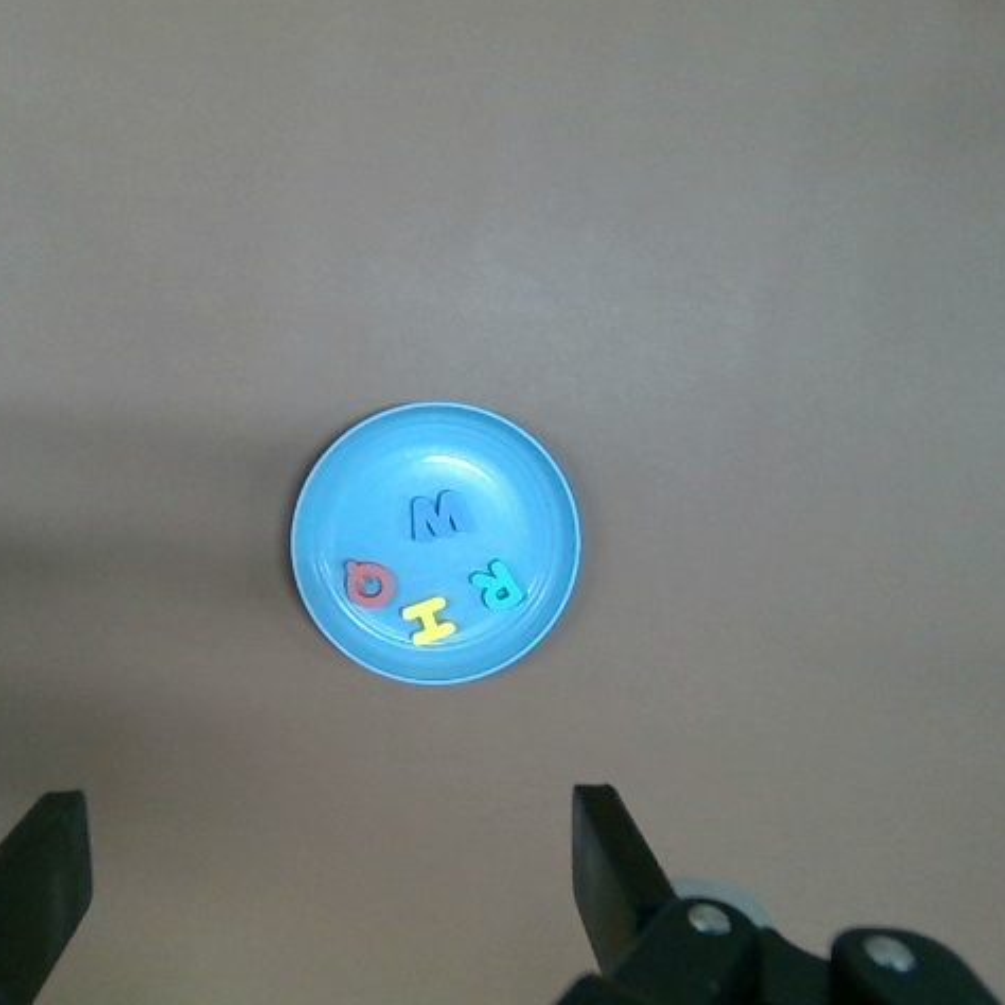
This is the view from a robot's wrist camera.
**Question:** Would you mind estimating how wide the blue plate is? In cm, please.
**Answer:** ~20 cm

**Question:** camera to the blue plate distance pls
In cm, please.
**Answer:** ~57 cm

